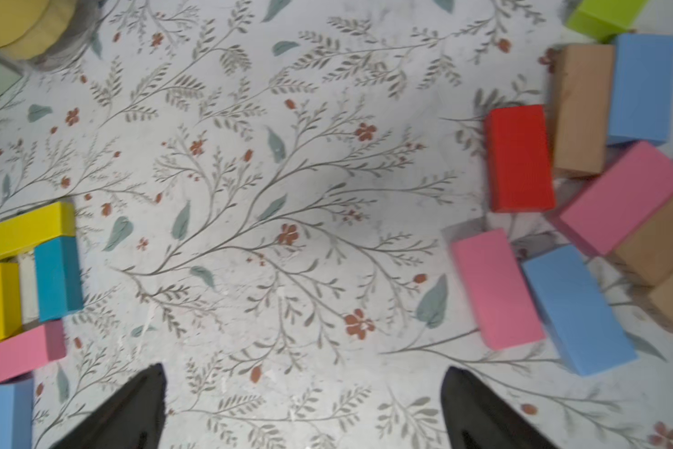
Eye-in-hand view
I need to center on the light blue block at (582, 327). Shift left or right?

Right

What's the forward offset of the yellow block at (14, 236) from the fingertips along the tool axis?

16.6 cm

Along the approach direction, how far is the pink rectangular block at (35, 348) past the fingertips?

10.8 cm

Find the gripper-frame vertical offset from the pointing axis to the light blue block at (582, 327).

Down: 3.7 cm

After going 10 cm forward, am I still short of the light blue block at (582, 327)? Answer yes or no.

No

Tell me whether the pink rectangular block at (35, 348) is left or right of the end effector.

Left

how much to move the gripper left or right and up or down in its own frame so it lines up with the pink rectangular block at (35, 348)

Left: 22.0 cm, down: 11.3 cm

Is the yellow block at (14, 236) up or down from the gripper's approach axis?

Down

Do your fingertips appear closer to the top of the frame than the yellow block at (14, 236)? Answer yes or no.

No

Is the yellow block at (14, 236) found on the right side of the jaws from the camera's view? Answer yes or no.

No

